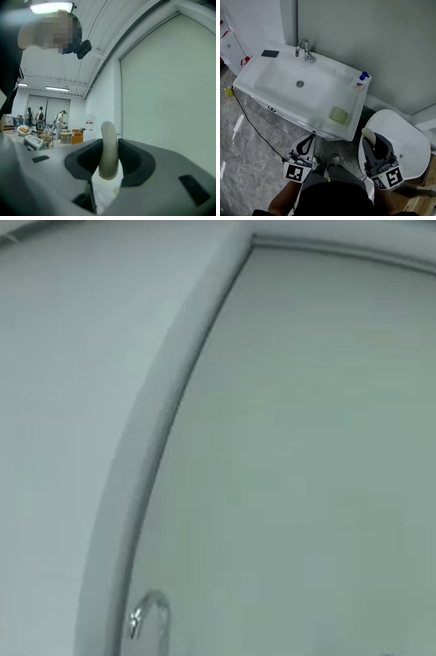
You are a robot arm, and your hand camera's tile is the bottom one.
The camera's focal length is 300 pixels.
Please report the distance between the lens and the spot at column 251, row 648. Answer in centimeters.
Looks like 66.1 cm.
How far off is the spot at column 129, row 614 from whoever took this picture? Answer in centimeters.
Looks like 80.8 cm.
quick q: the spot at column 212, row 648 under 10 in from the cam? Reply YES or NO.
NO
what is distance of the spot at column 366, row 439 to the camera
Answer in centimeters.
Its depth is about 86.0 cm.
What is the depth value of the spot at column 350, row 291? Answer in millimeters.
Depth: 1244 mm.
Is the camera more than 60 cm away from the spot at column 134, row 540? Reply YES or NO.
YES
